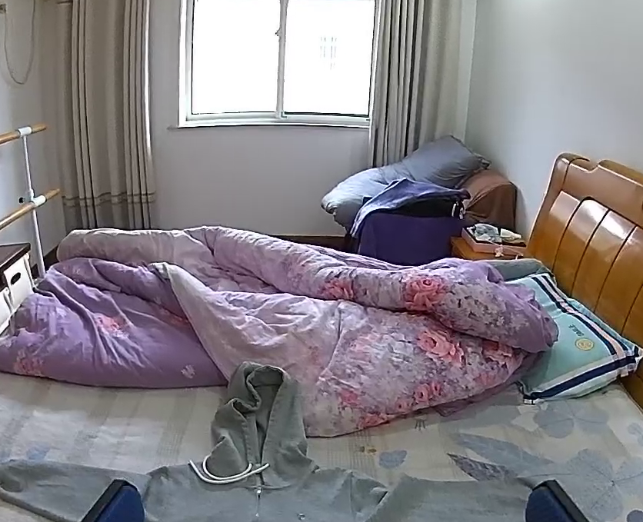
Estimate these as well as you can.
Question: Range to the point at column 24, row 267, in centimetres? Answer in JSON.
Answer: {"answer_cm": 235.3}

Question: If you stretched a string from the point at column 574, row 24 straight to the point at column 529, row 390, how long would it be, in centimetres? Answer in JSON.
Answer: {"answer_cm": 161.8}

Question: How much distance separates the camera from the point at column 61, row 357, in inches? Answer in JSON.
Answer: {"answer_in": 45.3}

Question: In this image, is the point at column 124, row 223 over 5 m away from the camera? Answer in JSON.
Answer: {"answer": false}

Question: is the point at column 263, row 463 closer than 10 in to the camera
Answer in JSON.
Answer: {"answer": false}

